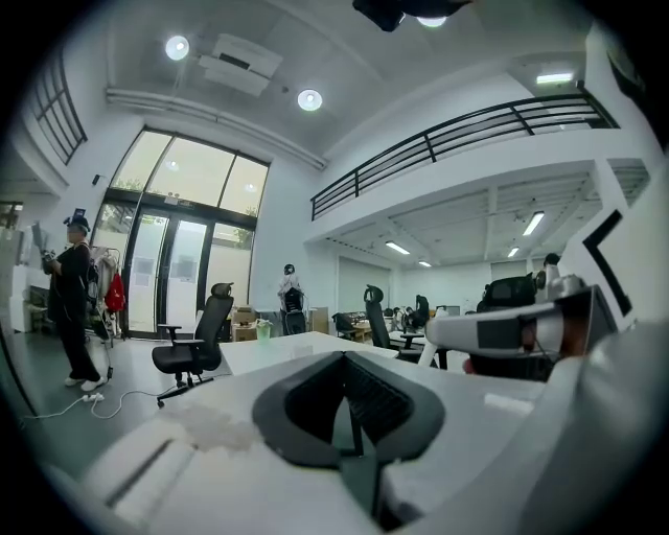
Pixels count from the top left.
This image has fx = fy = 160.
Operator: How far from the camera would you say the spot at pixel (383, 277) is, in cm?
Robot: 604.8 cm.
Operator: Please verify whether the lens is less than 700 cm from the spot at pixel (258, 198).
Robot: Yep.
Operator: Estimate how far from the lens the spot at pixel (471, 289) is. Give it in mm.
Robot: 4597 mm.
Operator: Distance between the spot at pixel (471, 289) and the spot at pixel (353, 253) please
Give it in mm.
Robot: 4436 mm.
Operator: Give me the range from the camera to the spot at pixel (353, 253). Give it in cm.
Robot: 504.3 cm.
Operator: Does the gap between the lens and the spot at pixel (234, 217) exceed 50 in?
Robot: Yep.
